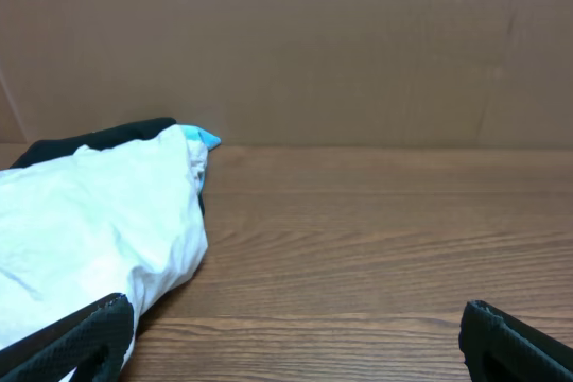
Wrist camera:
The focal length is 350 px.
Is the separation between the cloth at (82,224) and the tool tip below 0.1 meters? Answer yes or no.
no
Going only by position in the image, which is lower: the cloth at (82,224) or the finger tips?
the finger tips
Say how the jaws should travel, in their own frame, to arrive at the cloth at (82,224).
left by 0.183 meters / down by 0.080 meters / forward by 0.177 meters
